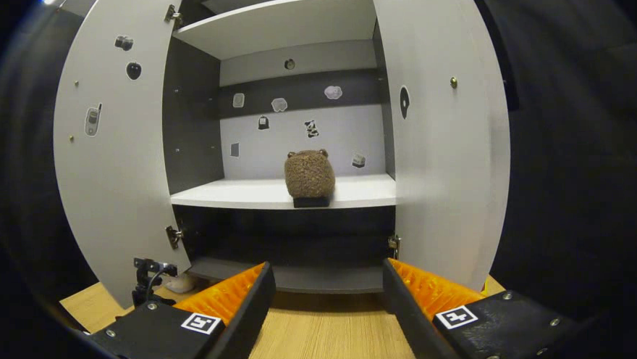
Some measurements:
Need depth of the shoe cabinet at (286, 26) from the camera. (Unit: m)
Close to 0.466 meters.

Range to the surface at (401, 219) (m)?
Maybe 0.339 meters.

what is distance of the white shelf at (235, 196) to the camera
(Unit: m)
It's 0.473 meters away.

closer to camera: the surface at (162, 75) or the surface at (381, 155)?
The surface at (162, 75), by the look of it.

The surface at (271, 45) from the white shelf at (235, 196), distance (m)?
About 0.507 meters apart.

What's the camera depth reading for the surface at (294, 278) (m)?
That's 0.464 meters.

